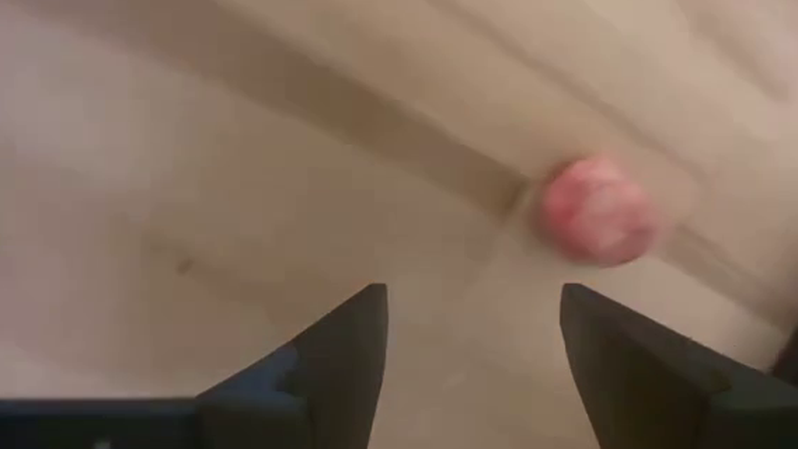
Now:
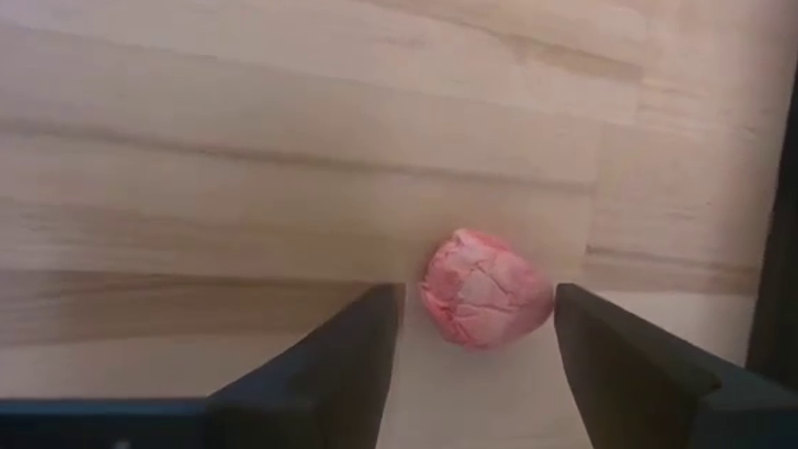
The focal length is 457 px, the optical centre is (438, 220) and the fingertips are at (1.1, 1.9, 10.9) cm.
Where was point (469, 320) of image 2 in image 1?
[584, 226]
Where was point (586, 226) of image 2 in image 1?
[690, 204]
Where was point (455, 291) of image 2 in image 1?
[580, 198]
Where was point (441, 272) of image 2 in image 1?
[573, 179]
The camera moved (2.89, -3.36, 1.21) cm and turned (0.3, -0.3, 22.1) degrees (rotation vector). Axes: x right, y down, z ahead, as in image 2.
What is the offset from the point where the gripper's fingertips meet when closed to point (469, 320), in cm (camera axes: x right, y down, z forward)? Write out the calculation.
In image 1: (584, 226)
Lens distortion: small
Corrected for the turn = (584, 226) rotated by (-0.3, 0.3, -22.1) degrees = (579, 172)
Shift in y = 172 − 320 = -148 px
Pixels from centre = 172 − 220 = -48 px
Depth = (focal length × move down − pixels from centre × move ahead) ÷ shift = (457 × (-3.36) − (-48) × 1.21) ÷ (-148) = (-1535.52 − (-58.08)) ÷ (-148) = -1477.44 ÷ (-148) = 10.0 cm
Right of the camera = (x − centre x) × depth ÷ focal length = (469 − 438) × 10.0 ÷ 457 = 0.7 cm
Down from the camera = (y − centre y) × depth ÷ focal length = (320 − 220) × 10.0 ÷ 457 = 2.2 cm
From the fingertips = (right, down, depth) − fingertips = (0.7, 2.2, 10.0) − (1.1, 1.9, 10.9) = (-0.4, 0.3, -0.9) cm
Between the fingers? yes
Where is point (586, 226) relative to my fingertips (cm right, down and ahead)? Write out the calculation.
In image 1: (690, 204)
Lens distortion: small
Corrected for the turn = (690, 204) rotated by (-0.3, 0.3, -22.1) degrees = (669, 112)
Shift in y = 112 − 226 = -114 px
Pixels from centre = 112 − 220 = -108 px
Depth = (focal length × move down − pixels from centre × move ahead) ÷ shift = (457 × (-3.36) − (-108) × 1.21) ÷ (-114) = (-1535.52 − (-130.68)) ÷ (-114) = -1404.84 ÷ (-114) = 12.3 cm
Right of the camera = (x − centre x) × depth ÷ focal length = (586 − 438) × 12.3 ÷ 457 = 4.0 cm
Down from the camera = (y − centre y) × depth ÷ focal length = (226 − 220) × 12.3 ÷ 457 = 0.2 cm
From the fingertips = (right, down, depth) − fingertips = (4.0, 0.2, 12.3) − (1.1, 1.9, 10.9) = (2.9, -1.7, 1.4) cm
Between the fingers? no
